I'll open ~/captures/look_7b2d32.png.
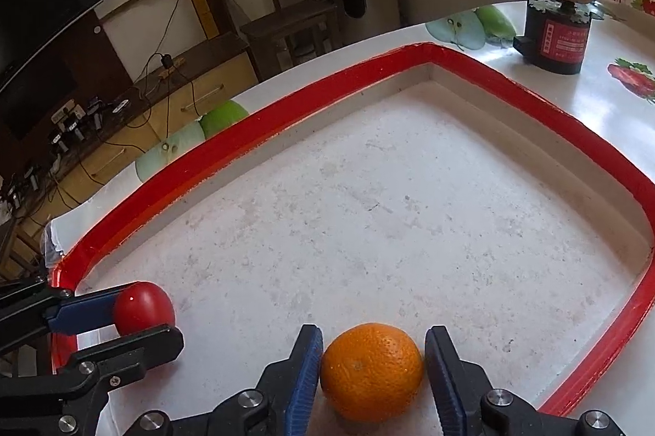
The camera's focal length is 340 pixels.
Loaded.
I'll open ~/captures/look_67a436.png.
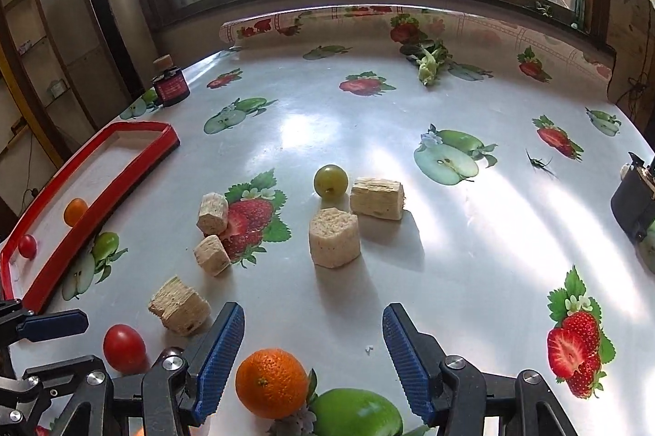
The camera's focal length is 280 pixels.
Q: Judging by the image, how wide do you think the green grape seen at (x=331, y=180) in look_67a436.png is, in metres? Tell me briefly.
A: About 0.026 metres.
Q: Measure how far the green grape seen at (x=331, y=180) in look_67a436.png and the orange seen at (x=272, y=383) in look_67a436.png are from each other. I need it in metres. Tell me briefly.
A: Approximately 0.141 metres.
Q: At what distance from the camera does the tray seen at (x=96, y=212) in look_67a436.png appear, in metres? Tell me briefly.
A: 0.232 metres or so.
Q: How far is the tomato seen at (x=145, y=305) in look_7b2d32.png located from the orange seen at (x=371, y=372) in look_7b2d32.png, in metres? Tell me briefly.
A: Looks like 0.107 metres.
